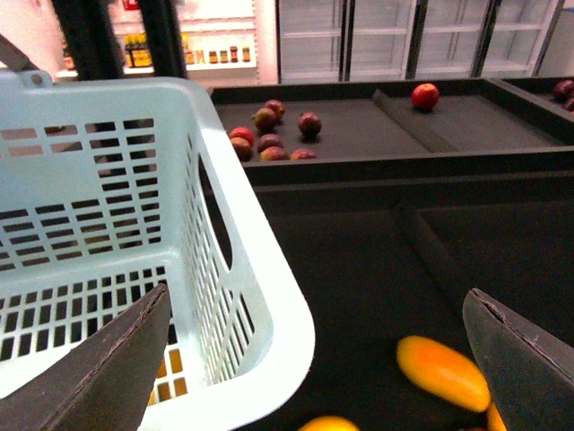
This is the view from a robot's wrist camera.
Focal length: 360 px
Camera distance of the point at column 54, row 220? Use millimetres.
around 343 mm
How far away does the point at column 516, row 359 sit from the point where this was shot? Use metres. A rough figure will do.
around 0.08 m
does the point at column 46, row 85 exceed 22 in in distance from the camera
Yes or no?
no
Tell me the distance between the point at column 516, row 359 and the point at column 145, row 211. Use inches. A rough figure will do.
around 14 in
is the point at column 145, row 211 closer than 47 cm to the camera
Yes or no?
yes
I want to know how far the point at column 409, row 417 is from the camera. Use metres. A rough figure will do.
around 0.44 m
